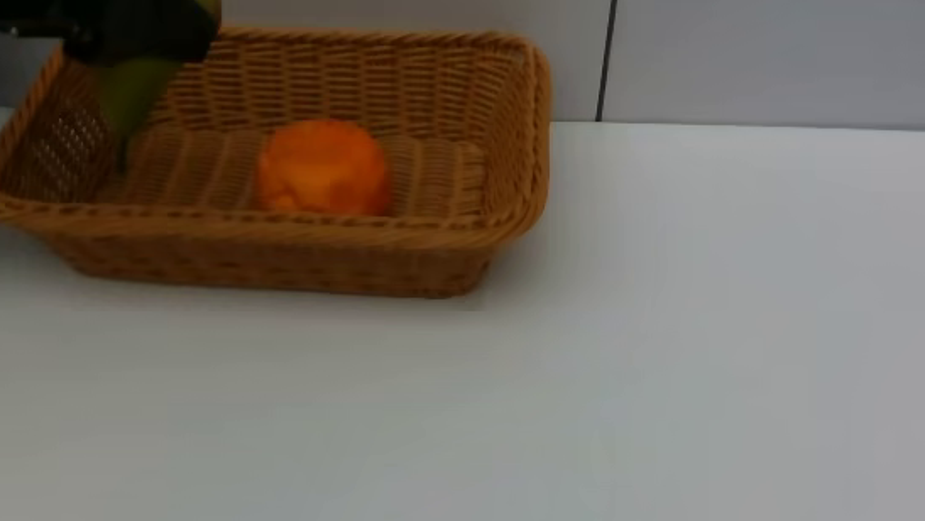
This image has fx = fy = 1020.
Which is less likely to get stuck when fed through a small hole, the orange at (322,164) or the tan basket at (454,104)? Answer: The orange
Which would use up less space in a suitcase: the orange at (322,164) or the tan basket at (454,104)? Answer: The orange
